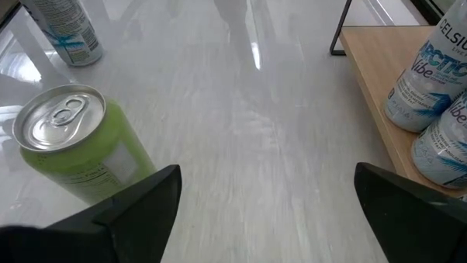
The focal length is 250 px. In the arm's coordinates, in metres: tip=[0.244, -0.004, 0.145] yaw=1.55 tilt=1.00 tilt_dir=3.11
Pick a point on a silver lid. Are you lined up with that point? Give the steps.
Silver lid: pixel (61, 115)
Going straight down, the gripper lands at: (254, 258)
Gap right in the picture ≈ -0.129 m
Gap up in the picture ≈ 0.057 m
Picture right, in the arm's axes = (cos(yaw), sin(yaw)) = (cos(1.55), sin(1.55)) = (0.021, 1.000)
Picture up, in the arm's axes = (-sin(yaw), cos(yaw)) = (-1.000, 0.021)
Move = gap right * picture right + gap up * picture up = -0.129 * (0.021, 1.000) + 0.057 * (-1.000, 0.021) = (-0.060, -0.128) m
Goal = tip + move = (0.244, -0.004) + (-0.060, -0.128) = (0.184, -0.132) m
Distance to move = sqrt((-0.060)^2 + (-0.128)^2) = 0.141 m
Lined up (within 0.02 m)? 0.141 >= 0.02, so no
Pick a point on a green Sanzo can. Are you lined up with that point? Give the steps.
Green Sanzo can: pixel (82, 147)
Going straight down, the gripper lands at: (254, 258)
Gap right in the picture ≈ -0.112 m
Gap up in the picture ≈ 0.038 m
Picture right, in the arm's axes = (cos(yaw), sin(yaw)) = (cos(1.55), sin(1.55)) = (0.021, 1.000)
Picture up, in the arm's axes = (-sin(yaw), cos(yaw)) = (-1.000, 0.021)
Move = gap right * picture right + gap up * picture up = -0.112 * (0.021, 1.000) + 0.038 * (-1.000, 0.021) = (-0.040, -0.111) m
Goal = tip + move = (0.244, -0.004) + (-0.040, -0.111) = (0.204, -0.115) m
Distance to move = sqrt((-0.040)^2 + (-0.111)^2) = 0.118 m
Lined up (within 0.02 m)? 0.118 >= 0.02, so no
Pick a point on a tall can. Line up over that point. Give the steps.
Tall can: pixel (57, 14)
Going straight down, the gripper lands at: (254, 258)
Gap right in the picture ≈ -0.234 m
Gap up in the picture ≈ 0.244 m
Picture right, in the arm's axes = (cos(yaw), sin(yaw)) = (cos(1.55), sin(1.55)) = (0.021, 1.000)
Picture up, in the arm's axes = (-sin(yaw), cos(yaw)) = (-1.000, 0.021)
Move = gap right * picture right + gap up * picture up = -0.234 * (0.021, 1.000) + 0.244 * (-1.000, 0.021) = (-0.249, -0.229) m
Goal = tip + move = (0.244, -0.004) + (-0.249, -0.229) = (-0.005, -0.233) m
Distance to move = sqrt((-0.249)^2 + (-0.229)^2) = 0.338 m
Lined up before moving (within 0.02 m)? 0.338 >= 0.02, so no
